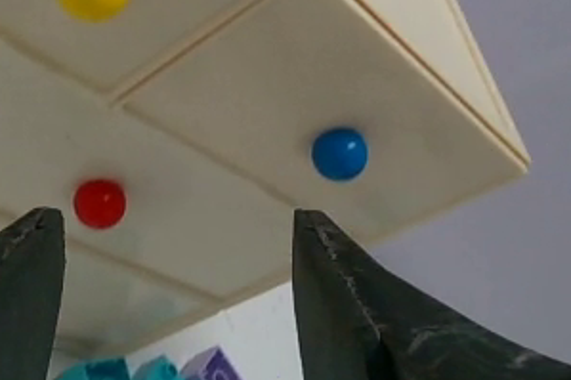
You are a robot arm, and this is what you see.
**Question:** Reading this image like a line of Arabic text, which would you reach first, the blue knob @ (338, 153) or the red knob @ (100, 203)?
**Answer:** the blue knob

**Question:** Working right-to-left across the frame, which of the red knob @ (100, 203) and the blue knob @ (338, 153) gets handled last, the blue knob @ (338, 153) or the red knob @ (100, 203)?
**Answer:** the red knob

